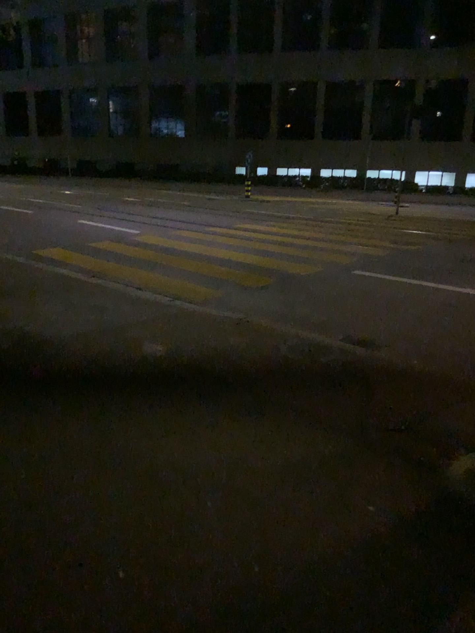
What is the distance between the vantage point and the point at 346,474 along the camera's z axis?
8.64 feet

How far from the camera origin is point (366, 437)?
302 cm

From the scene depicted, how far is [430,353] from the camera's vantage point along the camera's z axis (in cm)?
458

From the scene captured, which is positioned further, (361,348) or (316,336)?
(316,336)

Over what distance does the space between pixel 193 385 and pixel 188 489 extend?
1378 millimetres

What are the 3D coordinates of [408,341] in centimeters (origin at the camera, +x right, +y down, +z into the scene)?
(161, 30, 493)

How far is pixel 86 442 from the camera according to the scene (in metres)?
2.93

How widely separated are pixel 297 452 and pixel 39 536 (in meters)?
1.34

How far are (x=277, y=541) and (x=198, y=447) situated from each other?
0.86 meters

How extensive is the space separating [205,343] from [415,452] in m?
2.28

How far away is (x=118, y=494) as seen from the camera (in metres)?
2.44

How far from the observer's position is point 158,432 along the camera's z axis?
3072 mm

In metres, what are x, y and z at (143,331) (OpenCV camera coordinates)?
(-0.88, 0.21, 4.98)

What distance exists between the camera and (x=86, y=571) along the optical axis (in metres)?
1.97

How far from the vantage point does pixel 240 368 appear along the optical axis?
4.16m

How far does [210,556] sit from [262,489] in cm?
51

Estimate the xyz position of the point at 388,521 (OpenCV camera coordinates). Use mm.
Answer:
(657, 918, 2268)

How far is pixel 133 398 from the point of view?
3.58m

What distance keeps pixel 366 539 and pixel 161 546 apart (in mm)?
840
